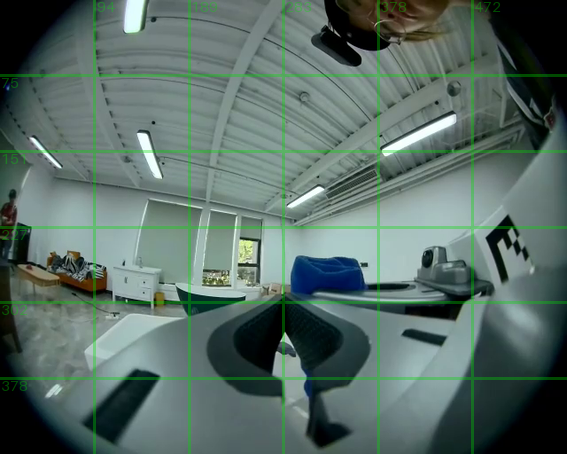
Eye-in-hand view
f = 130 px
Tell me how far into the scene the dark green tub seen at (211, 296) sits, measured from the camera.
approximately 1.82 metres
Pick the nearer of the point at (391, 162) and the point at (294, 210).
the point at (391, 162)
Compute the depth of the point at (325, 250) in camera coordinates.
approximately 3.90 metres
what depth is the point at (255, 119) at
approximately 1.48 metres
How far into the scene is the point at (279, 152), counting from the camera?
approximately 2.09 metres
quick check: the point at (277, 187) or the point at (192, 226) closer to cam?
the point at (277, 187)
